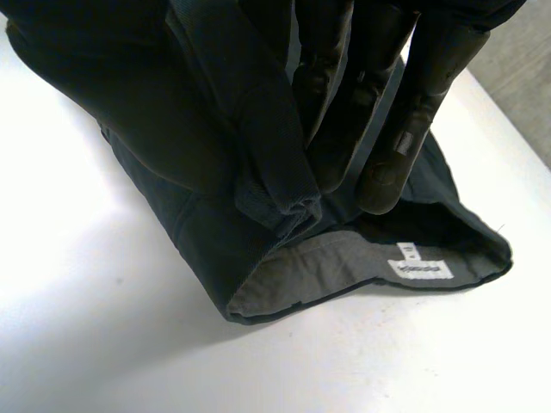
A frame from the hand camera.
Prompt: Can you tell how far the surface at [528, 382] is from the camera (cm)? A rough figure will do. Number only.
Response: 27

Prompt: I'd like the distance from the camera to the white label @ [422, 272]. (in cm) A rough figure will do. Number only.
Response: 27

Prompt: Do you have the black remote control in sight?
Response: nope

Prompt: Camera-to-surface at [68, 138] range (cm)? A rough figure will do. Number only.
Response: 21

